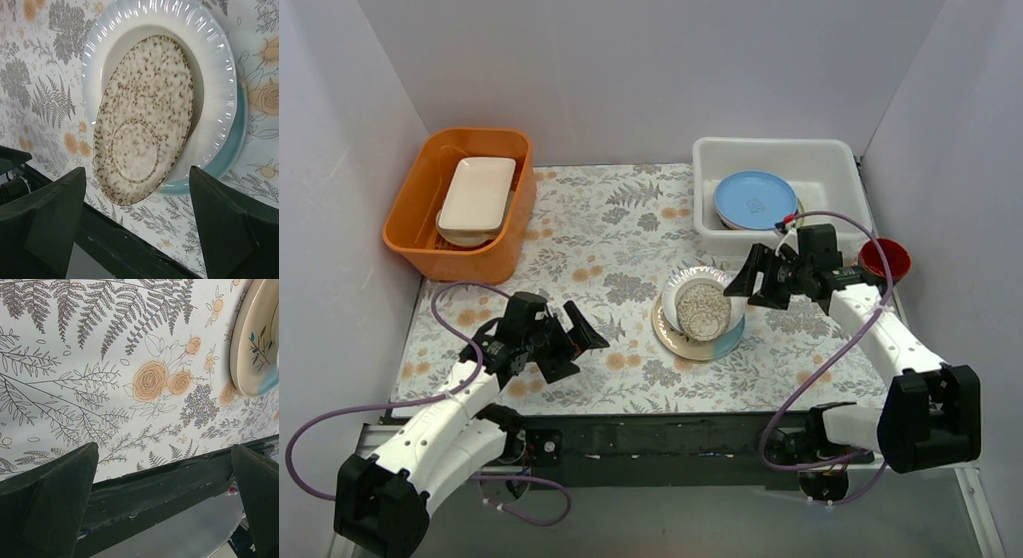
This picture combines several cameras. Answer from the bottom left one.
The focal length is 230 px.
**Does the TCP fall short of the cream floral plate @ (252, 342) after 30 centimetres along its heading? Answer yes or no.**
No.

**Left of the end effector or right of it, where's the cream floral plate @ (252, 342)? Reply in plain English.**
Aligning the TCP with the cream floral plate @ (252, 342) requires a shift to the right.

